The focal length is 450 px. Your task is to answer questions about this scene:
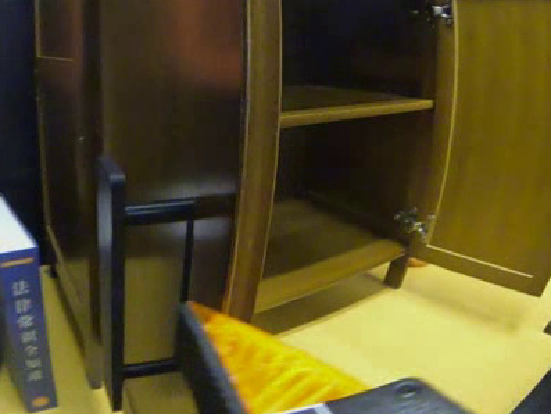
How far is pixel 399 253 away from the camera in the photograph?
77.4 cm

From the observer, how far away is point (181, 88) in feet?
0.614

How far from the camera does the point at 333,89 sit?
2.552 feet

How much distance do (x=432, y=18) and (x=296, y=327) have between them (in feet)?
1.877

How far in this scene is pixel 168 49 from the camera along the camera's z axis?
0.194 m

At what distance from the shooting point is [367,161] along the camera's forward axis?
828 millimetres

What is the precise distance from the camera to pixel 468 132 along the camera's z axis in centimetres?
64.1

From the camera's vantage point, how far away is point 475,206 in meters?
0.665

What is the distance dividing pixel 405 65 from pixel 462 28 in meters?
0.134

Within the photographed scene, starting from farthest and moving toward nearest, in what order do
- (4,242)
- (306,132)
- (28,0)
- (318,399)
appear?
(306,132) → (28,0) → (4,242) → (318,399)

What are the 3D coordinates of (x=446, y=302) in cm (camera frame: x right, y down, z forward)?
(32.5, 20.3, 76.2)

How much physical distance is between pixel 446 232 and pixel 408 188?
0.363 ft

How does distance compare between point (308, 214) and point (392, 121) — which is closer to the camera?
point (392, 121)

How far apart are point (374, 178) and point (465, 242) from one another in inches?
8.89

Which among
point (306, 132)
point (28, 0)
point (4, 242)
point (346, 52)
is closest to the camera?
point (4, 242)

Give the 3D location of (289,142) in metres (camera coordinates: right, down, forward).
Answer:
(0.032, -0.154, 0.955)

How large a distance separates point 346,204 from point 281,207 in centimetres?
13.7

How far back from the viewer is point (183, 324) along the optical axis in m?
0.145

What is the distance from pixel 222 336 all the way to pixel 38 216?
2.543 ft

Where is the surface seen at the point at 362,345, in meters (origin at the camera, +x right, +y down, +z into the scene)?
(0.150, 0.240, 0.656)

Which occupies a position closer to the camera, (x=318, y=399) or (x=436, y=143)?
(x=318, y=399)

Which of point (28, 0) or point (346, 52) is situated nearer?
point (28, 0)

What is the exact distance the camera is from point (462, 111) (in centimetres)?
63.9
